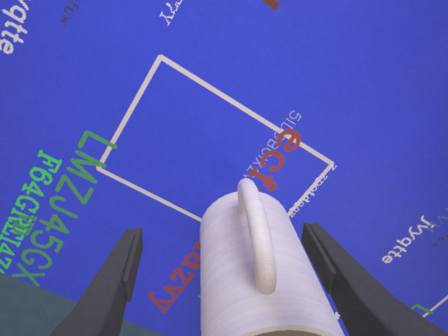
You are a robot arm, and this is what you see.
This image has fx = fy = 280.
How far laterally do the gripper fingers have to travel to be aligned with the mug seen at (262,300), in centimetres?
Answer:
2.0 cm to the right.
At what distance from the camera does the mug seen at (262,300) appear, in centimetres?
Answer:
13.3 cm.
From the camera's perspective on the wrist, up or down to point at the mug seen at (262,300)?
Answer:
Down.
